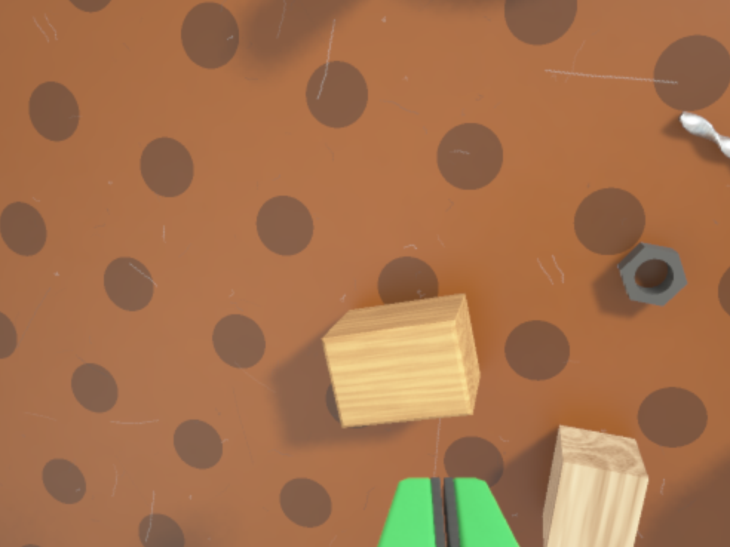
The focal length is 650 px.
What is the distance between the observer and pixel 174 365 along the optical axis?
0.948 feet

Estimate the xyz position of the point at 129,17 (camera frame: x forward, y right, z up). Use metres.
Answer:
(0.259, -0.093, 0.101)

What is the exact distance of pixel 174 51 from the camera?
10.14 inches

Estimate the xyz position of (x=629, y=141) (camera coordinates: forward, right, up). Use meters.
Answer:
(0.224, 0.092, 0.046)

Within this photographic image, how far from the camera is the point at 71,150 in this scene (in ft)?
0.91

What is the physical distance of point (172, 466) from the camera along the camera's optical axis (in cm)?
30.1

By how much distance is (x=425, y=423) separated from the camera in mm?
266

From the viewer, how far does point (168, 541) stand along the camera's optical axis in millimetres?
311

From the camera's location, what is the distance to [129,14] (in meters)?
0.26

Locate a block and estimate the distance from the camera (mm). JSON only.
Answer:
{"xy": [404, 362], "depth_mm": 219}

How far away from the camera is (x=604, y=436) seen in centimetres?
24.6

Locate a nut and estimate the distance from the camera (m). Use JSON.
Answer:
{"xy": [659, 291], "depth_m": 0.225}
